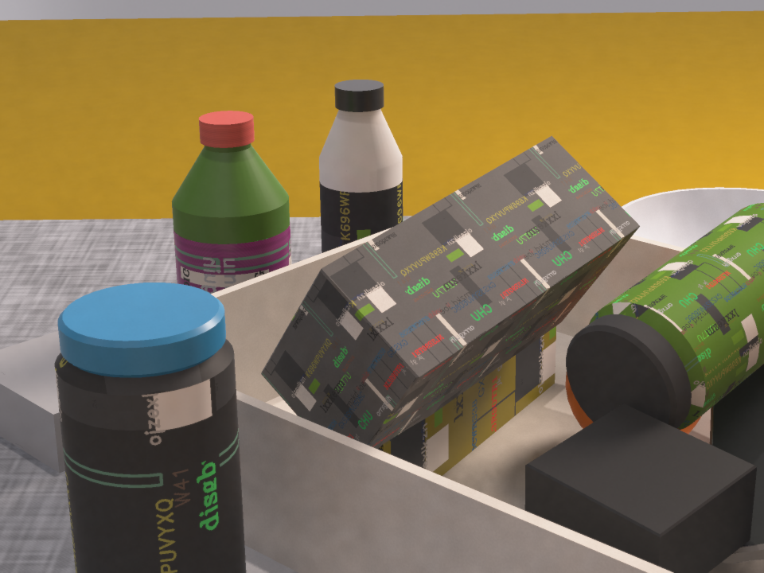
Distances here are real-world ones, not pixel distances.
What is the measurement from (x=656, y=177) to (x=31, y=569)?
9.180 feet

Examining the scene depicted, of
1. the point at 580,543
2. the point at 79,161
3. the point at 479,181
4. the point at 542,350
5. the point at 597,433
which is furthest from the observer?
the point at 79,161

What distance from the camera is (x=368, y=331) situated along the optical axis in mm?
634

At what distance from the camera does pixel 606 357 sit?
662 millimetres

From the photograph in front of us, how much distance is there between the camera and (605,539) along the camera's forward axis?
23.66 inches

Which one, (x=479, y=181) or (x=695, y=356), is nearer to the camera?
(x=695, y=356)

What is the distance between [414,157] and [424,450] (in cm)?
281.5

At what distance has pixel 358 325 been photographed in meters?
0.637

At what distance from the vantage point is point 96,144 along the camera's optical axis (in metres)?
3.665

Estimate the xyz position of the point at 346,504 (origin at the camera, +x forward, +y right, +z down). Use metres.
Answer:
(0.636, -0.015, 0.093)

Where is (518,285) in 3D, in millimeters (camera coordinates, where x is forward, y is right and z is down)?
(677, 62, -1)

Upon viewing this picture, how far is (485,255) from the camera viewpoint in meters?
0.680

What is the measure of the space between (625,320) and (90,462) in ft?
0.787

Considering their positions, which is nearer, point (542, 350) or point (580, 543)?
point (580, 543)

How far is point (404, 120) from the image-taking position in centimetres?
383.3

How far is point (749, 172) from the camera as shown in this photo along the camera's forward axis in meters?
3.369

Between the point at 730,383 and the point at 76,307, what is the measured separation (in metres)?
0.293
